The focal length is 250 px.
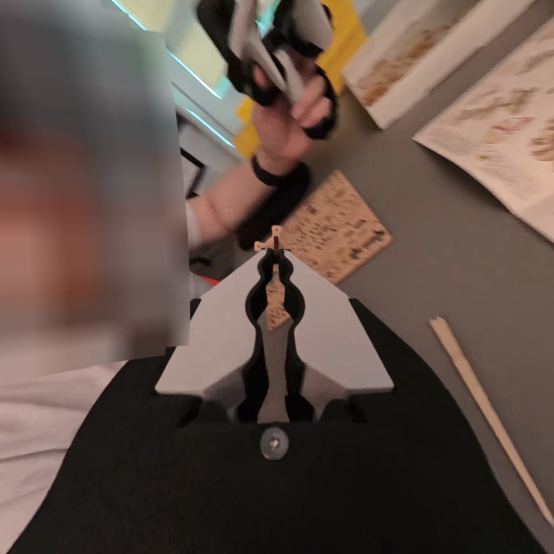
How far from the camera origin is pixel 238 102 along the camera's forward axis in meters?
2.54

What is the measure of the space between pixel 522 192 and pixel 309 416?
0.24m

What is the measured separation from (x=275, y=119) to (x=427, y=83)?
0.583ft

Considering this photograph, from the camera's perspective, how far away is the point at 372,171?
0.974ft

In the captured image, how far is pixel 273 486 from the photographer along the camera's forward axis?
45mm

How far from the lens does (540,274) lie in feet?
0.49

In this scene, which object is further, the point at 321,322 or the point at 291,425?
the point at 321,322

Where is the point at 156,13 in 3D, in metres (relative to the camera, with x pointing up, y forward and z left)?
(2.291, 2.087, 1.045)

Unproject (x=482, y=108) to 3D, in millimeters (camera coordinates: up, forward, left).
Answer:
(147, 210, -179)

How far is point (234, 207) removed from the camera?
0.45 meters

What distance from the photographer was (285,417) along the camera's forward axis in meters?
0.25

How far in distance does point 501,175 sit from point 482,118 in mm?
70

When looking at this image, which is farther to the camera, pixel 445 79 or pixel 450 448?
pixel 445 79

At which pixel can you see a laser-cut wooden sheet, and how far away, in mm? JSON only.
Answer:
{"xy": [331, 235], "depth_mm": 303}

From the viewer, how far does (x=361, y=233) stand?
0.27 metres

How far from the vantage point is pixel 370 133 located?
331 millimetres

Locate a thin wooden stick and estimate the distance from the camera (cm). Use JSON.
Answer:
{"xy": [484, 410], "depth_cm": 14.3}

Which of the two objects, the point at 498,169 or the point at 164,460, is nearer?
the point at 164,460

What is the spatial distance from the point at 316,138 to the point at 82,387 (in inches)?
15.95
